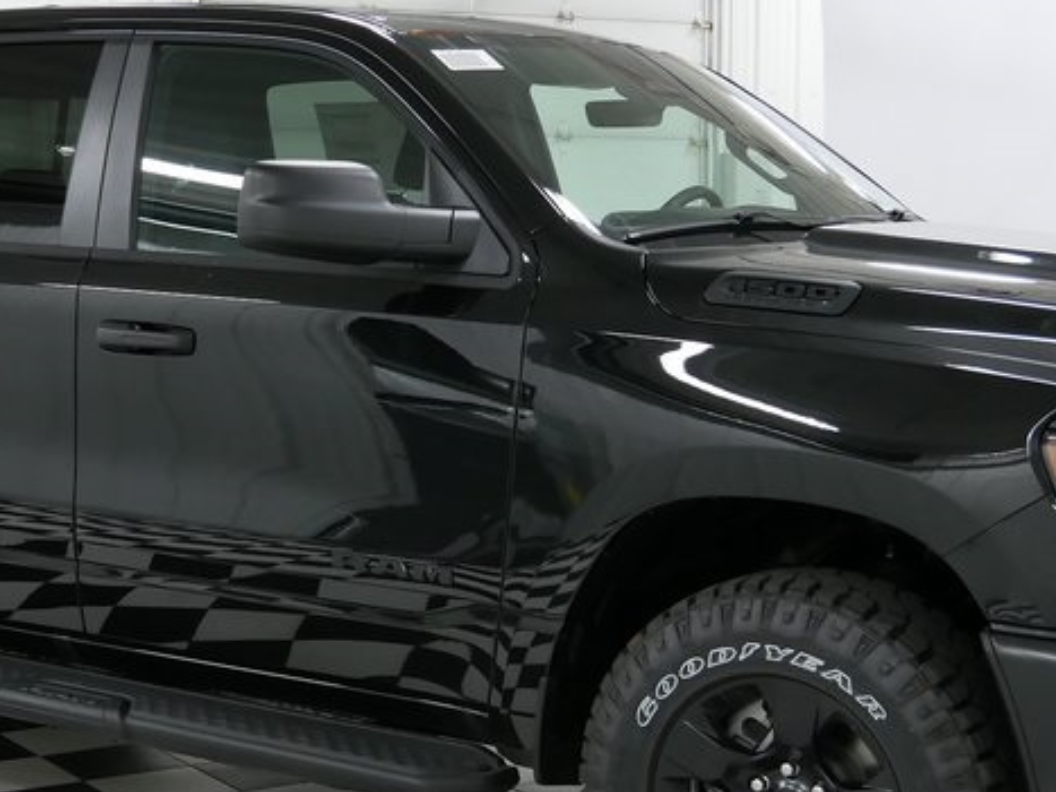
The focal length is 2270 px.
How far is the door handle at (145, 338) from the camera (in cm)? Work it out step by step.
Edge pixels: (94, 335), (196, 343)
Actual span ~ 21.5 cm
Span in the image = sqrt((196 - 94)**2 + (343 - 335)**2) = 102 px
Distance = focal length * actual span / span in the image = 2270 * 21.5 / 102 = 478.5 cm
